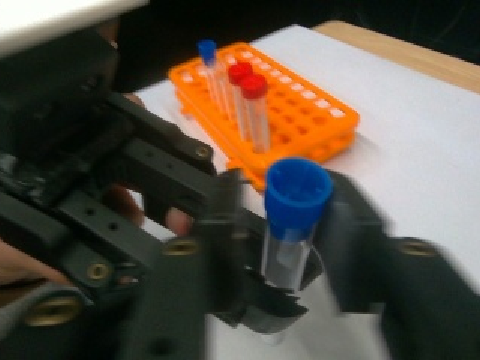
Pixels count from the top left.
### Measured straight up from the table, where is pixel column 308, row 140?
1.8 inches

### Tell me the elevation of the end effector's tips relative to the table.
6.2 inches

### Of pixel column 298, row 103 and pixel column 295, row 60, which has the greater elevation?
pixel column 298, row 103

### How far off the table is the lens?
9.6 inches

